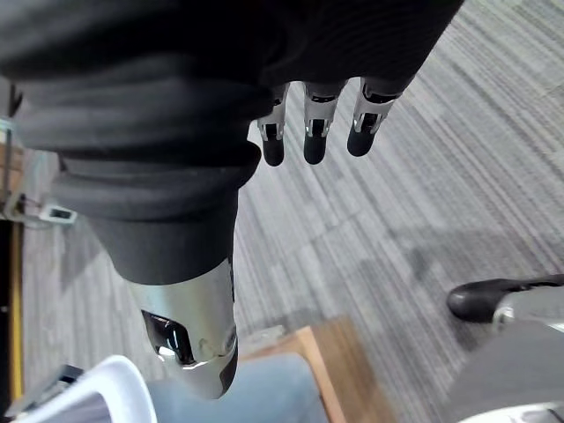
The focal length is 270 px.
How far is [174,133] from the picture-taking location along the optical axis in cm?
4.9

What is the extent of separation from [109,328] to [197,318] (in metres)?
1.297

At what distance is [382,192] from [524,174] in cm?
25.2

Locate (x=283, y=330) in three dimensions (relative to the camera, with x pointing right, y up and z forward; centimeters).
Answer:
(1.9, -27.8, 67.6)

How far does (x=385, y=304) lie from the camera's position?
56.5 centimetres

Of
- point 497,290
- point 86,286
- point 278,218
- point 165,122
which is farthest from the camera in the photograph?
point 86,286

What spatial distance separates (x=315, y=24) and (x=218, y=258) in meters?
0.059

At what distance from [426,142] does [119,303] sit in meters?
1.215

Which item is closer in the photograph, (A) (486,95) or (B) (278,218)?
(A) (486,95)

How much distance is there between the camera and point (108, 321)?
1.110 metres

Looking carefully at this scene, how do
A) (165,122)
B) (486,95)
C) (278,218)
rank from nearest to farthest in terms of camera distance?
(165,122) < (486,95) < (278,218)

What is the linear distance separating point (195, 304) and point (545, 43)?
802 mm

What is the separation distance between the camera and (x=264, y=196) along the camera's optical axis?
0.787 metres

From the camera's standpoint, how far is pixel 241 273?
785mm

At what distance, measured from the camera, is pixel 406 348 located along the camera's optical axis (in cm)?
53.2

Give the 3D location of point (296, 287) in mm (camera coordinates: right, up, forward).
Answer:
(53, -171, 680)

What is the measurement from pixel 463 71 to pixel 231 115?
740 millimetres

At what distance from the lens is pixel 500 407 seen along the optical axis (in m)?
0.136

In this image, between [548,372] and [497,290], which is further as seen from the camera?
[497,290]

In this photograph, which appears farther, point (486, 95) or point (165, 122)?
point (486, 95)

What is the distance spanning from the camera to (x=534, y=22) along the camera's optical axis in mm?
523

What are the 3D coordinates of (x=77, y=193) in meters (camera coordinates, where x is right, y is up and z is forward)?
(-0.042, 0.006, 0.055)

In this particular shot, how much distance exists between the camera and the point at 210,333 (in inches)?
3.12
